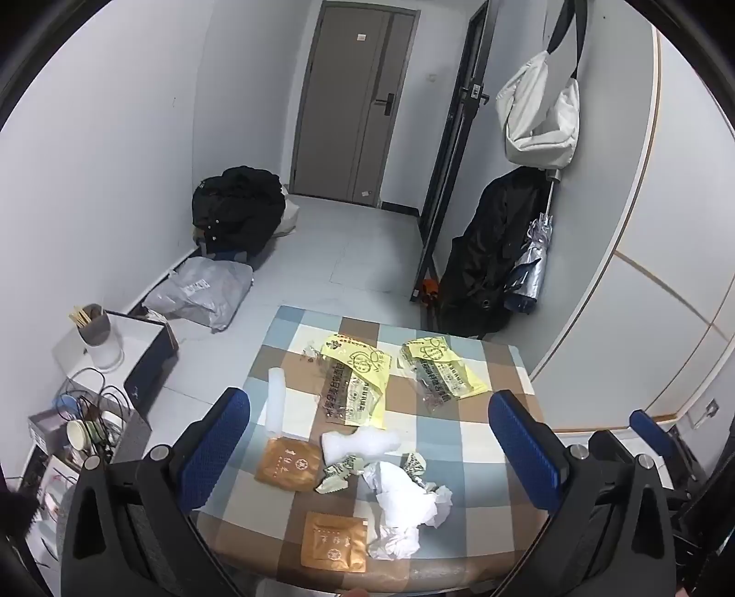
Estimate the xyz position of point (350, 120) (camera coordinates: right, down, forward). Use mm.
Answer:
(-139, -1630, 1982)

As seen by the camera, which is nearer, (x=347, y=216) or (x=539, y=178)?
(x=539, y=178)

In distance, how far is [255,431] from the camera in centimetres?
28.0

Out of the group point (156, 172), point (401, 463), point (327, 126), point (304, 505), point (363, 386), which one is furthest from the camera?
point (327, 126)

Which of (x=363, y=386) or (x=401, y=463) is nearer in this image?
(x=401, y=463)

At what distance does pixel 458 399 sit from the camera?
0.369 meters

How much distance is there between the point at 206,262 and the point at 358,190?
1.718 meters

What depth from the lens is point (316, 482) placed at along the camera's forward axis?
0.248 meters

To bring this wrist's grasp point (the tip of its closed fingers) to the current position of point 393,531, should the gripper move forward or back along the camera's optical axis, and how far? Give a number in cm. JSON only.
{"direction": "forward", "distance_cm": 7.4}

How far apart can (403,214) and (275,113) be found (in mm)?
1392

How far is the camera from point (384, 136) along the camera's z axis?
205.6cm

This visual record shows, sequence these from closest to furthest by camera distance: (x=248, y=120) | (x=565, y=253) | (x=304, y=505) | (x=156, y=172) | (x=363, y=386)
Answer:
1. (x=304, y=505)
2. (x=363, y=386)
3. (x=565, y=253)
4. (x=156, y=172)
5. (x=248, y=120)

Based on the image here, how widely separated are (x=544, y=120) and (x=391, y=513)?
0.713 meters

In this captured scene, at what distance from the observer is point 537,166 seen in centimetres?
44.7

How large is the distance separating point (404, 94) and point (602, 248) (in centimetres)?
223.2

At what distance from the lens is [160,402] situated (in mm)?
648

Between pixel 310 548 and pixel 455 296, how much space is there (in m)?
0.600

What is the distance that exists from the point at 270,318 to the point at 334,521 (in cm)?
90.6

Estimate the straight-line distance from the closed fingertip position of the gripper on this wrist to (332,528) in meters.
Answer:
0.194

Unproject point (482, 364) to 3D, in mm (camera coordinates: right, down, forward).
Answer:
(189, 84, 432)

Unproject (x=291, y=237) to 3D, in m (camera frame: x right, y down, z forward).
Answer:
(-0.454, -0.459, 1.629)

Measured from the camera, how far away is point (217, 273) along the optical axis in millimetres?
988

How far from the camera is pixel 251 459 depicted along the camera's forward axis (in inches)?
9.99

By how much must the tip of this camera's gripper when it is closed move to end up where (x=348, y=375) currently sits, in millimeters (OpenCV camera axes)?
(-22, 42, 220)

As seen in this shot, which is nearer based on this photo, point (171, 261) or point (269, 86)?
point (171, 261)

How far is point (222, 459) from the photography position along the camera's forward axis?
0.253 feet

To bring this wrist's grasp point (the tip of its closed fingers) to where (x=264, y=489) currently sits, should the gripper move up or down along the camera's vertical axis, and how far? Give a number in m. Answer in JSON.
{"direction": "down", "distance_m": 0.141}
